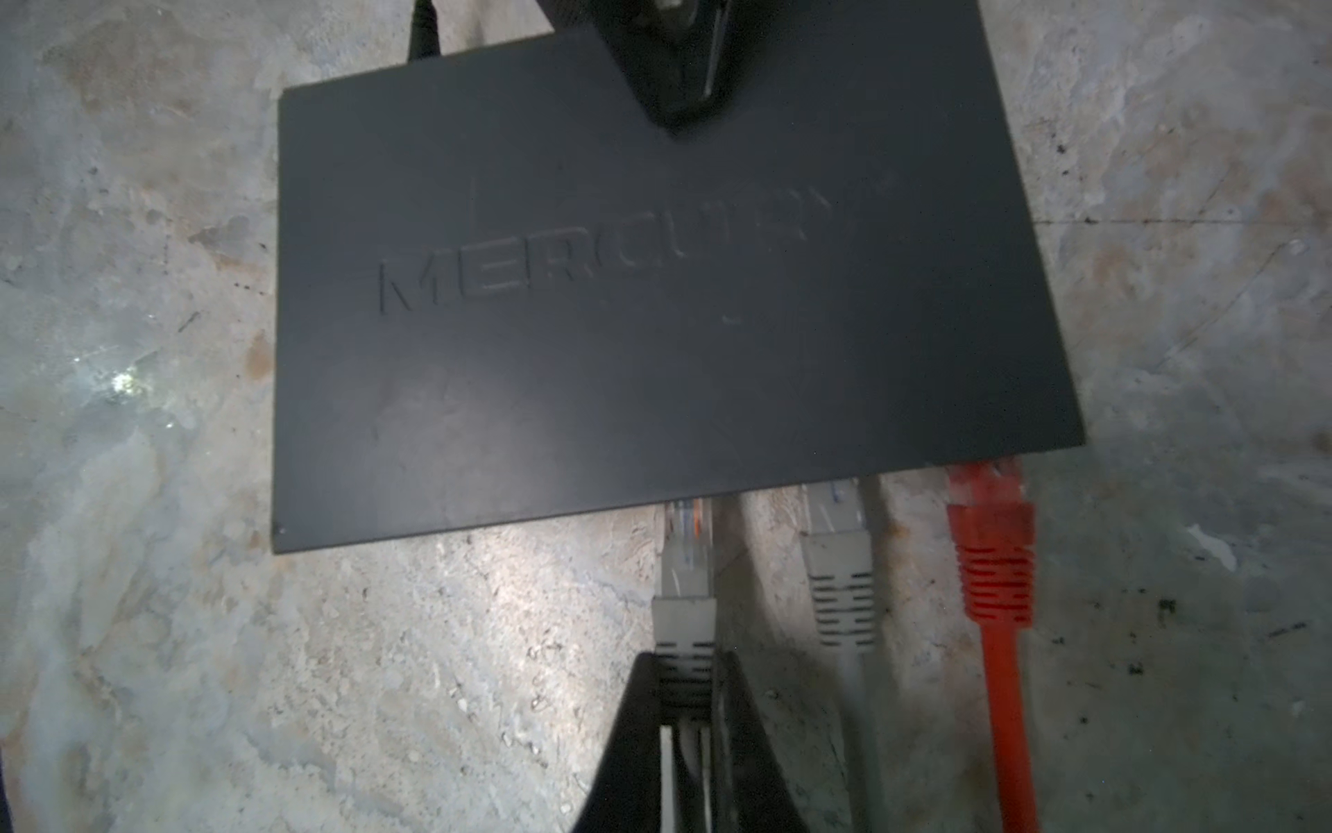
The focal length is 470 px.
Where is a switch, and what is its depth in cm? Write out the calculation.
Pixel: (576, 325)
Opposite edges: (278, 297), (1026, 199)
Size in the image = √((1026 − 278)² + (297 − 199)²) = 754 px
Physical size ≈ 16.2 cm
Distance from the camera = focal length × physical size / size in the image = 470 × 16.2 / 754 = 10.1 cm
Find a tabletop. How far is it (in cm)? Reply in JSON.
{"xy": [144, 362], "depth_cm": 13.4}
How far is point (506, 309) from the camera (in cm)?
10.2
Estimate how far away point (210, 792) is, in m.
0.114
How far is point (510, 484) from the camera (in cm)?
9.5
